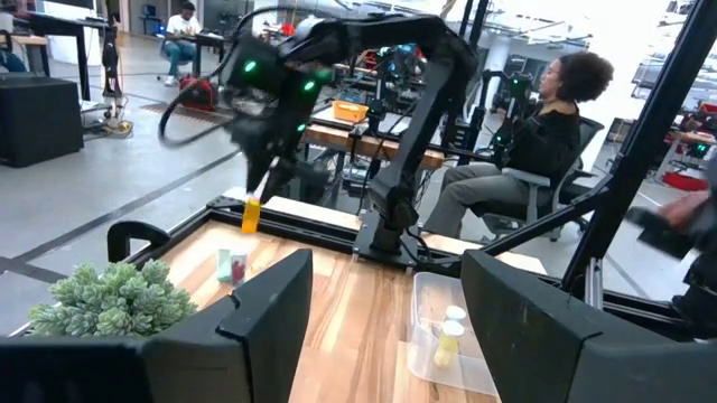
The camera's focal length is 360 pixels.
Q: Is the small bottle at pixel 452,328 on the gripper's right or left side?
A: That's right.
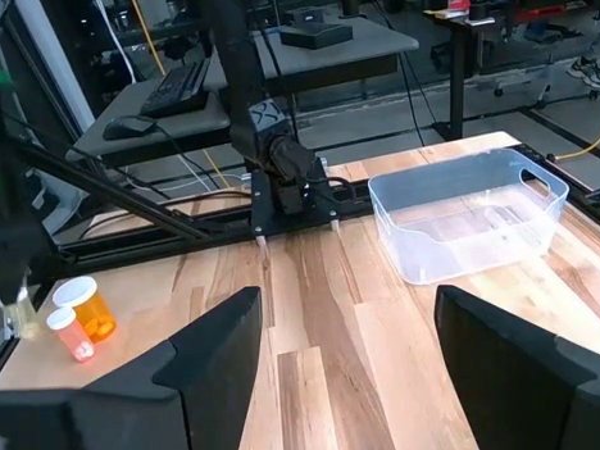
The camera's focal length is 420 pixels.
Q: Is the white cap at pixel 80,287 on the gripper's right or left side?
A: That's left.
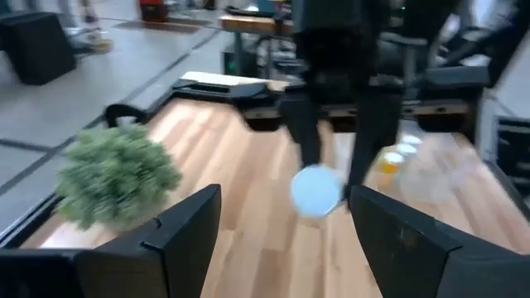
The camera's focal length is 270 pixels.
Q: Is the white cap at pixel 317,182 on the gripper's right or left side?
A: That's right.
